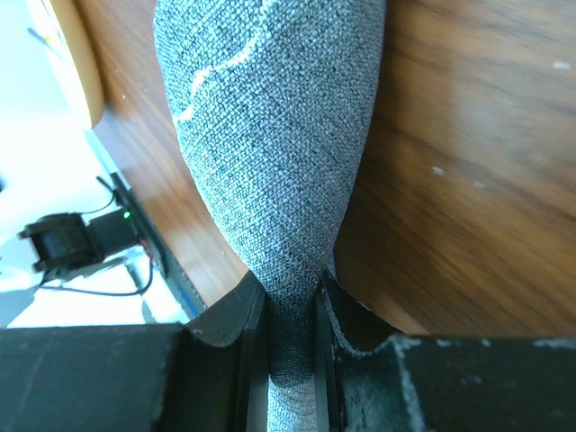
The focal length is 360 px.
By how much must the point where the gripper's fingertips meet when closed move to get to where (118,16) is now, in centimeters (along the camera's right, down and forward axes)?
(-13.9, -18.1, 12.8)

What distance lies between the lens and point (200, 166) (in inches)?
3.83

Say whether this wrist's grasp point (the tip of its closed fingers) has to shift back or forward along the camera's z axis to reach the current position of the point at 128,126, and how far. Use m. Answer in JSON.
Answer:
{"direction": "forward", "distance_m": 0.248}

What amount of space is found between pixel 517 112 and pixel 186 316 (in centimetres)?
54.1

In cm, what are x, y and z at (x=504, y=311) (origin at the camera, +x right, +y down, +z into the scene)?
(6.0, 2.6, 10.0)

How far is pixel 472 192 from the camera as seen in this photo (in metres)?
0.094

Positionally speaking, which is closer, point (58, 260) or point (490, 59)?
point (490, 59)

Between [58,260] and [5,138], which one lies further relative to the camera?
[5,138]

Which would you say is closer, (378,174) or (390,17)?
(390,17)

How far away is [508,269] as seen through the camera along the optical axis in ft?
0.308

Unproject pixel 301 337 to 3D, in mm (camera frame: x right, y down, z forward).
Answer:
(2, 36, 112)

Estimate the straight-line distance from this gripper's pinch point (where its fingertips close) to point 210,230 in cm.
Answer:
16.3

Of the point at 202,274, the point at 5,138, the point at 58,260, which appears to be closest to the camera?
the point at 202,274

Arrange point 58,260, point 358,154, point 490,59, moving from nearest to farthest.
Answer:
point 490,59 < point 358,154 < point 58,260

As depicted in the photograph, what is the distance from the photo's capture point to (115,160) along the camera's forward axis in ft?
1.861

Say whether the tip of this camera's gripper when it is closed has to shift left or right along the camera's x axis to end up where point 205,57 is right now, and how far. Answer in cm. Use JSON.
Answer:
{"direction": "left", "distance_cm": 2.0}

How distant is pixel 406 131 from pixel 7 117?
0.753 metres

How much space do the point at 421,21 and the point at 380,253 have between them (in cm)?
7.8

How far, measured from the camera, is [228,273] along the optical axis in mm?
302

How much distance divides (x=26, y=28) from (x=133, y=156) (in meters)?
0.318

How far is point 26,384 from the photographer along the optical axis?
0.101 feet

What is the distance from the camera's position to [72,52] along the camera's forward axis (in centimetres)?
36.5

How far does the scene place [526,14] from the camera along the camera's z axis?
0.070 meters

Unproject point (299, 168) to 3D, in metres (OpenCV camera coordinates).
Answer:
(0.001, -0.013, 0.090)

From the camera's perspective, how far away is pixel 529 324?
0.095m

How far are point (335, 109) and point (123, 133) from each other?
1.362 ft

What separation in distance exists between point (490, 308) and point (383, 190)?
1.90 inches
